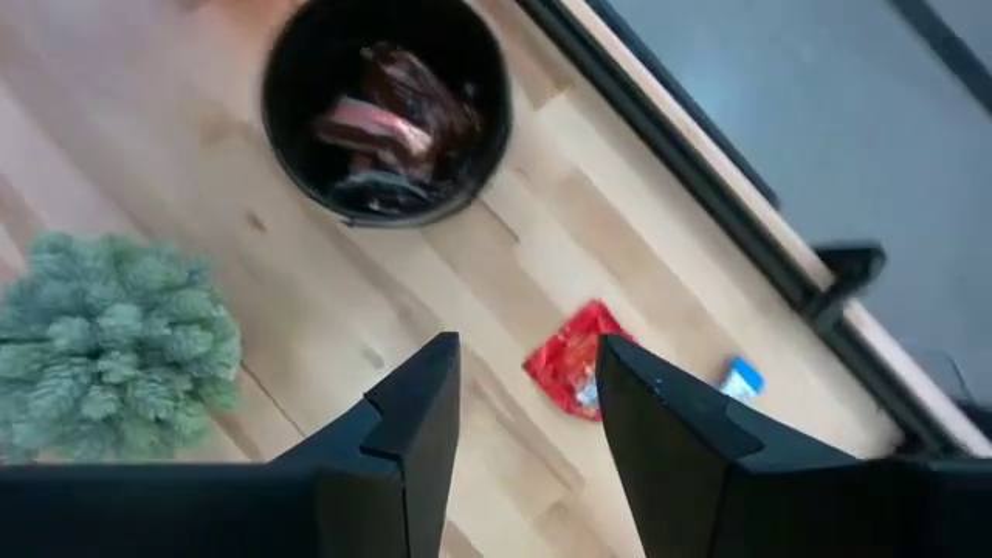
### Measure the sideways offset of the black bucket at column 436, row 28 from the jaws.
left 48 mm

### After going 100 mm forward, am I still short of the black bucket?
yes

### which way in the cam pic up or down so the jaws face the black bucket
up

